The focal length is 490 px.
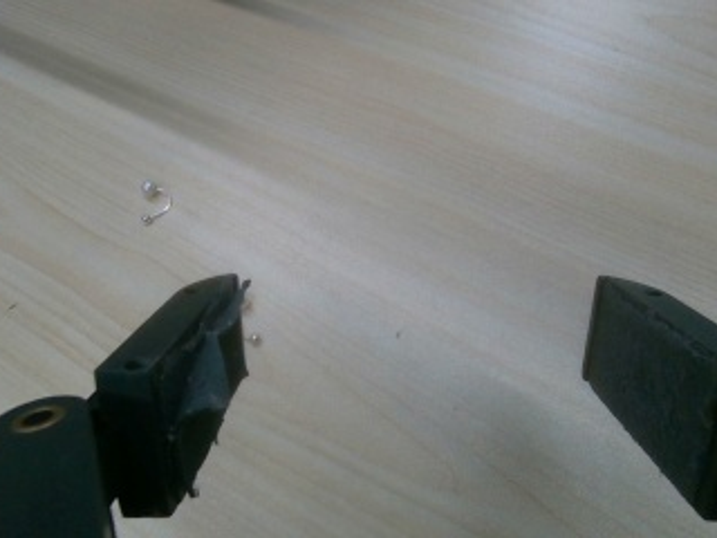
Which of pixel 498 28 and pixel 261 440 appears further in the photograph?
pixel 498 28

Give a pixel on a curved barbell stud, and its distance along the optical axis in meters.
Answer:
(157,202), 0.174 meters

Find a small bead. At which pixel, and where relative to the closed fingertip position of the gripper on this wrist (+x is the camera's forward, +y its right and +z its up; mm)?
(256, 337), offset (35, -42, -14)

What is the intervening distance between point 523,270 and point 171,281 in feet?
0.366

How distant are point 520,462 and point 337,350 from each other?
0.189 ft

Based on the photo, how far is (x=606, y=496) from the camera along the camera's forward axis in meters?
0.119

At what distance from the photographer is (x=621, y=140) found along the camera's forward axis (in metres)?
0.165

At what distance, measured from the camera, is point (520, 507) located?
0.120 meters

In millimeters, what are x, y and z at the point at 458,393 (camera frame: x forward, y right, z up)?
(134, 28, -34)

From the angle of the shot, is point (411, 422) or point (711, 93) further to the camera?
point (711, 93)

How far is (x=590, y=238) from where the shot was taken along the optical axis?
0.492ft

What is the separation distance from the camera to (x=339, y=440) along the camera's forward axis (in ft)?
0.433

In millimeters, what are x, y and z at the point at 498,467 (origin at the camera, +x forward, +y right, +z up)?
(124, 36, -51)

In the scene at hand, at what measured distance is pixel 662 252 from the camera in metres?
0.146

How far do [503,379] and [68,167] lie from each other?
0.174 meters

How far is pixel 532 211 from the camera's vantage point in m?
0.157

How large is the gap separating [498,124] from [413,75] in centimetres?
4.0

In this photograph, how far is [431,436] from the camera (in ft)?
0.425

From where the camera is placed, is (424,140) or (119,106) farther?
(119,106)
